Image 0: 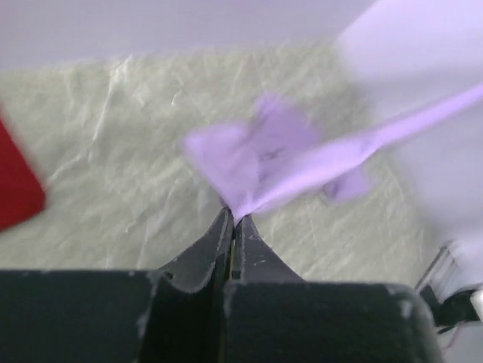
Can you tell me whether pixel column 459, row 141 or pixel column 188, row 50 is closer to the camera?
pixel column 188, row 50
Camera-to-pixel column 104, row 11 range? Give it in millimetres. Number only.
463
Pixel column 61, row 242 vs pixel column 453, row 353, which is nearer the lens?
pixel column 61, row 242
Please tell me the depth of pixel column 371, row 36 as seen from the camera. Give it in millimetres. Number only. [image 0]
925
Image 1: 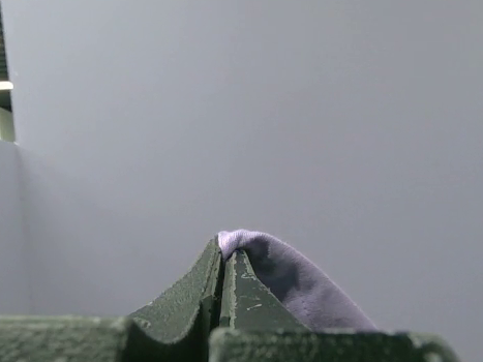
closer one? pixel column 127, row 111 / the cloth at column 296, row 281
cloth at column 296, row 281
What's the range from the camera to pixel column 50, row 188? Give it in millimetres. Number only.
764
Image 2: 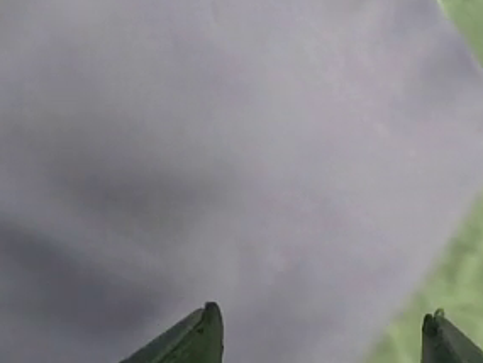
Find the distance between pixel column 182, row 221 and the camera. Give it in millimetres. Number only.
252
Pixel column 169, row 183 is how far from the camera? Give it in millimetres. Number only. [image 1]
786
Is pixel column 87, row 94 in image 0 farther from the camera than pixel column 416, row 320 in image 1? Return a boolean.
False
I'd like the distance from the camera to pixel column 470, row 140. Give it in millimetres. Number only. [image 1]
850
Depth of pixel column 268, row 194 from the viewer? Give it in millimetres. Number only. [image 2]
272
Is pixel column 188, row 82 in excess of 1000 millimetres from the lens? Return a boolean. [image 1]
False
